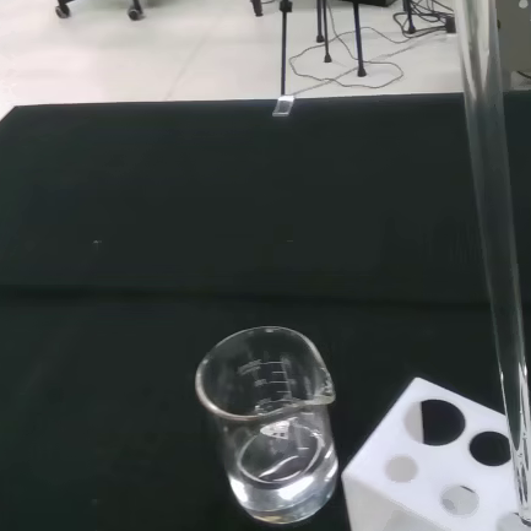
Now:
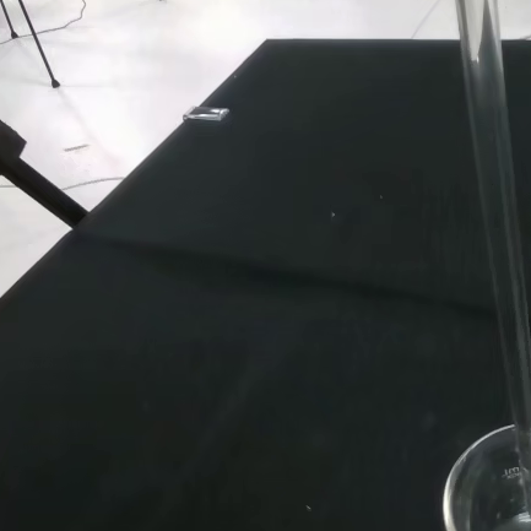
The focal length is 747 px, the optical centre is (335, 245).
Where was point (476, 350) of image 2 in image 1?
[222, 322]
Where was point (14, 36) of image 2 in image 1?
out of view
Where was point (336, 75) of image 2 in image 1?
[86, 132]
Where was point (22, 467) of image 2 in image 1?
out of view
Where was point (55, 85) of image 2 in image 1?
out of view
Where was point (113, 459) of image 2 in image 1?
out of view
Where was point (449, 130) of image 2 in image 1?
[189, 169]
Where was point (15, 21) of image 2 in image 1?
out of view
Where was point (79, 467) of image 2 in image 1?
out of view
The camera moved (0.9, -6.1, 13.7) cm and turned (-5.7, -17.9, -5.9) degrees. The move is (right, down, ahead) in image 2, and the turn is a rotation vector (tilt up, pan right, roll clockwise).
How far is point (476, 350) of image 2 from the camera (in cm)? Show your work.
Match in image 1: (222, 322)
Lens distortion: small
Corrected for the turn = (222, 322) rotated by (5.7, 17.9, 5.9) degrees = (454, 247)
Shift in y = 247 - 350 = -103 px
Pixels from centre = 247 - 245 = 2 px
Depth = (focal length × move down - pixels from centre × move ahead) / shift = (747 × (-6.1) - 2 × 13.7) / (-103) = (-4556.7 - 27.4) / (-103) = -4584.1 / (-103) = 44.5 cm
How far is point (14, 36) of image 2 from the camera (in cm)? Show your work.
Match in image 1: out of view, so can't triangulate
Estimated depth ≈ 321.4 cm
